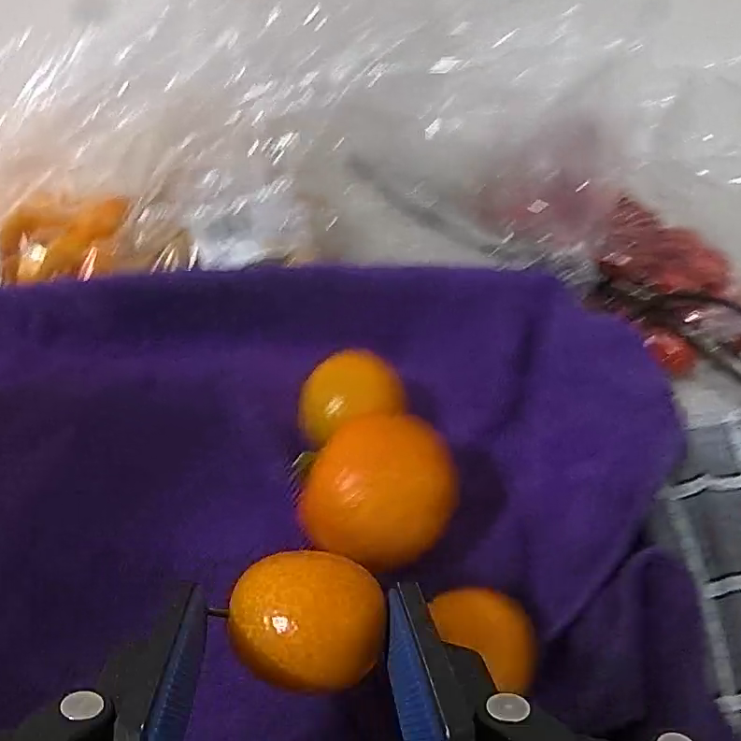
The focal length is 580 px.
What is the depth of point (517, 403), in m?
0.19
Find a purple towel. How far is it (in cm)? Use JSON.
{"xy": [131, 442], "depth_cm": 20.6}
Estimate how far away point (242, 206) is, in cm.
23.1
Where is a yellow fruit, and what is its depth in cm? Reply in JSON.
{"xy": [307, 615], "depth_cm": 10.6}
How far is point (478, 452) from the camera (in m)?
0.18
